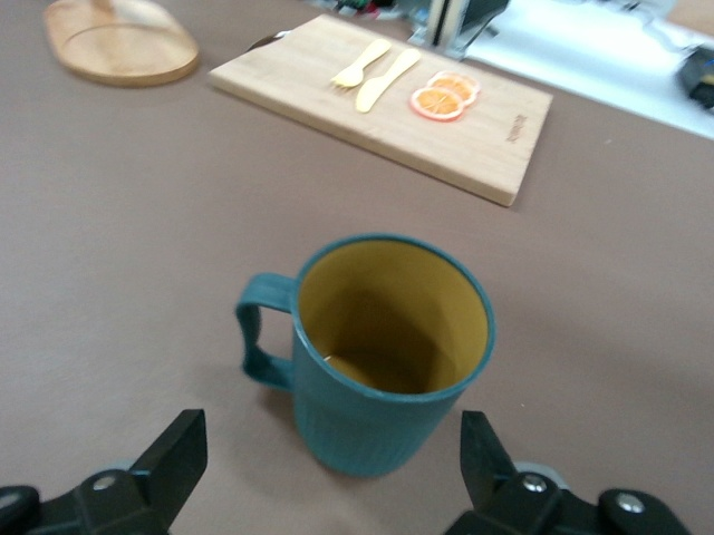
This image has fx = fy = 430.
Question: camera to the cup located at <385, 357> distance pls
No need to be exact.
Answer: It's about 26 cm away.

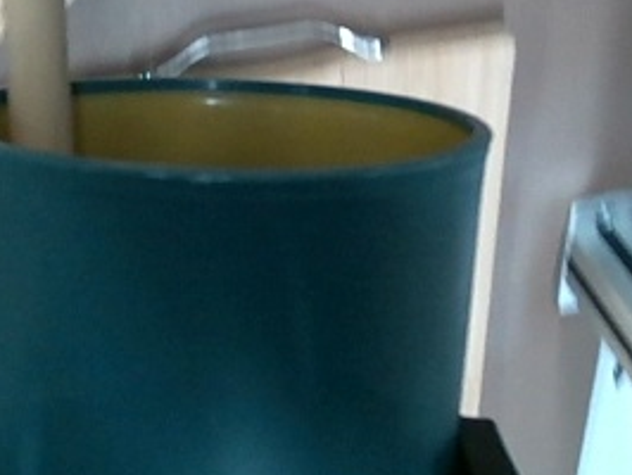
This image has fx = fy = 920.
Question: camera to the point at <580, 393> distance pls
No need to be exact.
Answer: It's about 64 cm away.

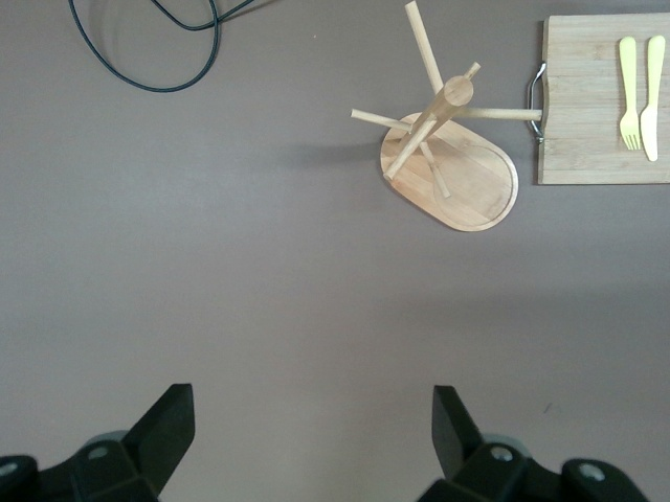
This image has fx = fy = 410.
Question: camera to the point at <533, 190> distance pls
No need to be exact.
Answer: It's about 62 cm away.

